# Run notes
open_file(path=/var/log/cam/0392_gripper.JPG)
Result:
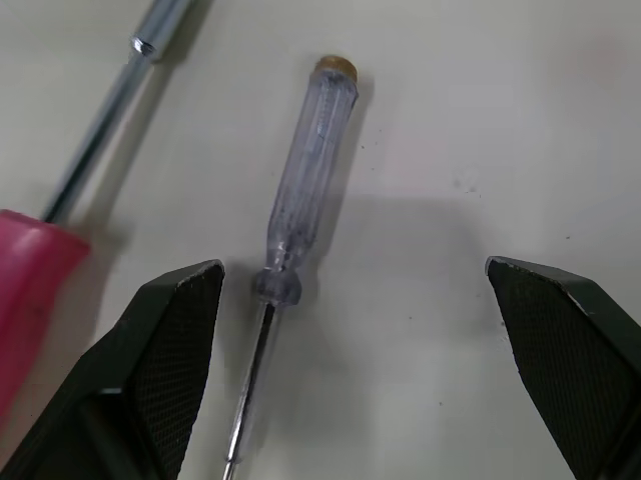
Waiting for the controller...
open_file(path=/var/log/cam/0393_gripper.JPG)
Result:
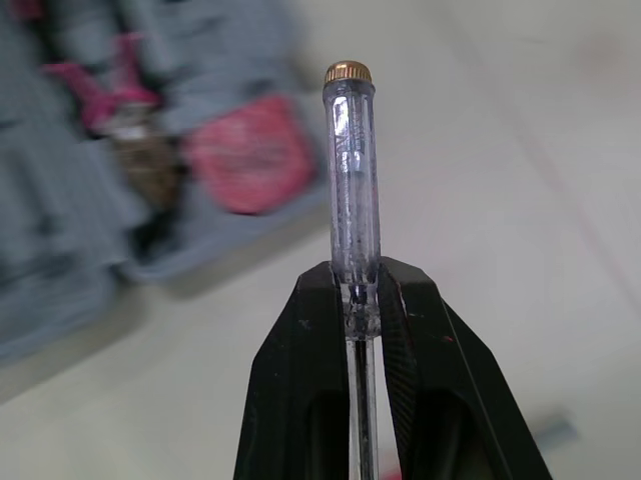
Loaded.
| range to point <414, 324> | 0.067 meters |
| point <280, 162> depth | 0.206 meters |
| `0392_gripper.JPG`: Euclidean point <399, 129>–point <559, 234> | 0.055 meters |
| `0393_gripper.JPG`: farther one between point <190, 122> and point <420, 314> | Point <190, 122> |
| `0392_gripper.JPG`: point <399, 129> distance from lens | 0.117 meters |
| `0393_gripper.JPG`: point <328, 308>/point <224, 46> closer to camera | Point <328, 308> |
